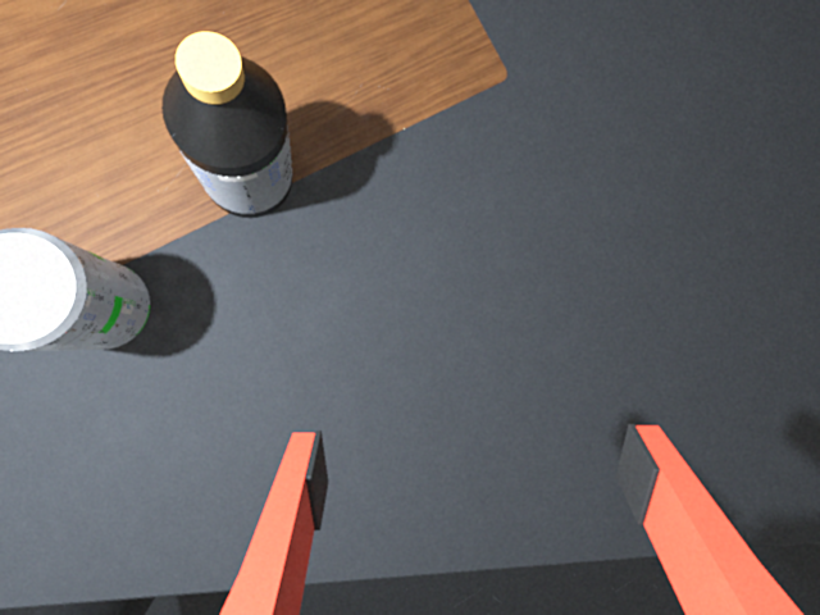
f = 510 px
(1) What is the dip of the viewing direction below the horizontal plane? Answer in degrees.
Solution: 78 deg
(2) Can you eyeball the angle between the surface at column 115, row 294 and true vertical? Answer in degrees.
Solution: 0 deg
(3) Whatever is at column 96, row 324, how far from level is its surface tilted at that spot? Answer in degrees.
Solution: 90 deg
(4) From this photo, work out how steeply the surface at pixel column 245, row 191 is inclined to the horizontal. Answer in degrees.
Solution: 90 deg
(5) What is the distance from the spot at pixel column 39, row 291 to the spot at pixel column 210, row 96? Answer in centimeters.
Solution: 14 cm
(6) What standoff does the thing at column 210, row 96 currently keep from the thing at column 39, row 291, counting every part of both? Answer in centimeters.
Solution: 8 cm
